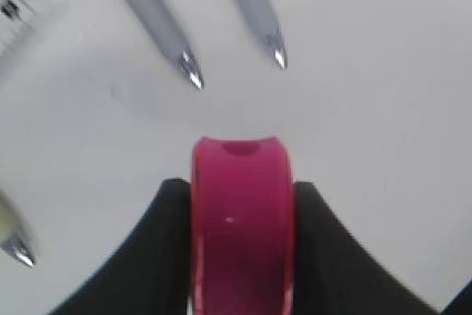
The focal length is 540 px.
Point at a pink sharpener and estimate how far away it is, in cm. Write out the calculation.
Location: (242, 179)
Edges: (193, 248), (294, 247)
Size in pixels = √((294 − 193)² + (248 − 247)²) = 101 px
Physical size ≈ 1.9 cm
Depth = focal length × physical size ÷ size in pixels = 540 × 1.9 ÷ 101 = 10.2 cm
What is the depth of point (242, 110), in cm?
22.3
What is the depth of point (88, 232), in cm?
22.3
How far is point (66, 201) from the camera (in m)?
0.22
